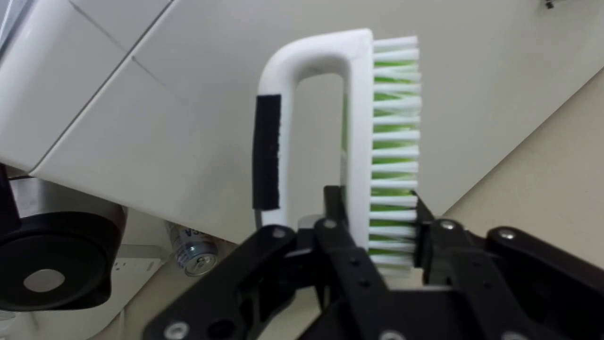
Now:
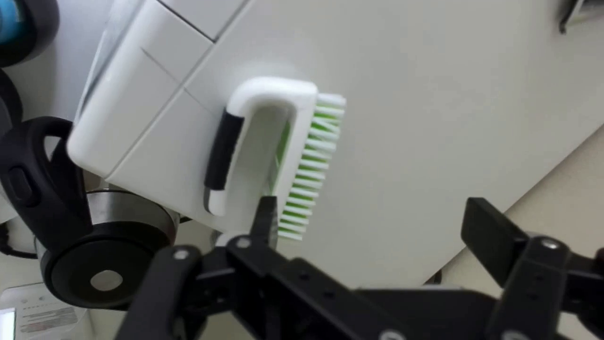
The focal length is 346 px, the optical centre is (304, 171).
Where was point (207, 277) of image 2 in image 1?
on the gripper
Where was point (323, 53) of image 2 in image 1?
[307, 18]
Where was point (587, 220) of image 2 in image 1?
[552, 199]
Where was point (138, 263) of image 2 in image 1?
[82, 259]
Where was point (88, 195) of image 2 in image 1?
[12, 182]
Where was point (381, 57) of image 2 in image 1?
[371, 26]
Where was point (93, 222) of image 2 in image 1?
[22, 214]
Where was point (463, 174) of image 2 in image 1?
[441, 155]
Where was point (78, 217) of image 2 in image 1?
[4, 212]
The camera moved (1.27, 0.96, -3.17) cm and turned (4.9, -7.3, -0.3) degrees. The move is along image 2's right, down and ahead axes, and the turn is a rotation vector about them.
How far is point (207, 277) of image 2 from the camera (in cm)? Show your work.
In image 1: it moves with the camera, so can't triangulate
Depth by eye ≈ 11.0 cm
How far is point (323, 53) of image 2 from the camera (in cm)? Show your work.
In image 1: (307, 18)
Lens distortion: small
With the camera's turn undone = (307, 18) rotated by (-4.9, 7.3, 0.3) degrees = (351, 51)
Disparity in x = 351 - 323 = 28 px
Pixels from centre = 351 - 304 = 47 px
Depth = (focal length * move right - pixels from centre * move ahead) / disparity = (346 * 1.27 - 47 * (-3.17)) / 28 = (439.42 - (-148.99)) / 28 = 588.41 / 28 = 21.0 cm
